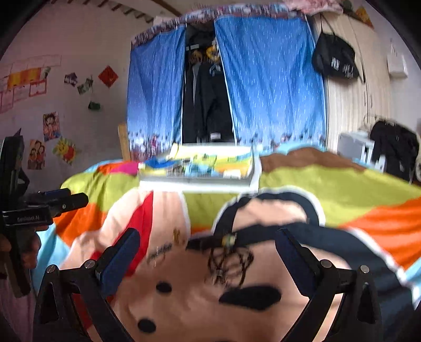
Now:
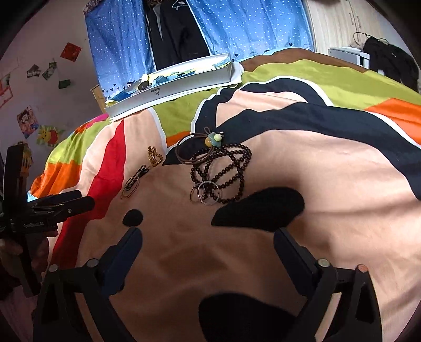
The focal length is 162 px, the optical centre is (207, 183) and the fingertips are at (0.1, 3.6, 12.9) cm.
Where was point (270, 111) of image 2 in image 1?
[274, 226]
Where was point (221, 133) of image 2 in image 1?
[235, 235]
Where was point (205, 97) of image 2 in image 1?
[227, 200]
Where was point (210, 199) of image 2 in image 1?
[219, 283]
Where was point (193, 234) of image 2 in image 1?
[206, 306]
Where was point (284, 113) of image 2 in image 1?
[284, 228]
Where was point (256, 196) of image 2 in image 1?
[251, 288]
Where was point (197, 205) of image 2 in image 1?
[209, 286]
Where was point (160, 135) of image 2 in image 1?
[186, 222]
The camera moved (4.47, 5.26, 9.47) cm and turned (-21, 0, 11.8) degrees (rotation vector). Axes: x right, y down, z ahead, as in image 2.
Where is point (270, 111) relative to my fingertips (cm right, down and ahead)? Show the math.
Match in image 1: (274, 226)
Lens distortion: too large to triangulate
Depth ≈ 21.9 cm
Right of the camera ≈ 9.6 cm
Down from the camera ≈ -11.1 cm
From the fingertips = (right, down, depth) − fingertips = (9.6, -11.1, 21.9) − (0.1, 3.6, 12.9) = (9.5, -14.7, 9.0) cm
Would the fingertips close on that exact spot? no
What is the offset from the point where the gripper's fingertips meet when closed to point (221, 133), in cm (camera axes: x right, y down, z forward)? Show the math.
Match in image 1: (235, 235)
Lens distortion: too large to triangulate
Depth ≈ 23.6 cm
Right of the camera ≈ 2.1 cm
Down from the camera ≈ -7.5 cm
From the fingertips = (right, down, depth) − fingertips = (2.1, -7.5, 23.6) − (0.1, 3.6, 12.9) = (2.0, -11.1, 10.7) cm
Would the fingertips close on that exact spot? no
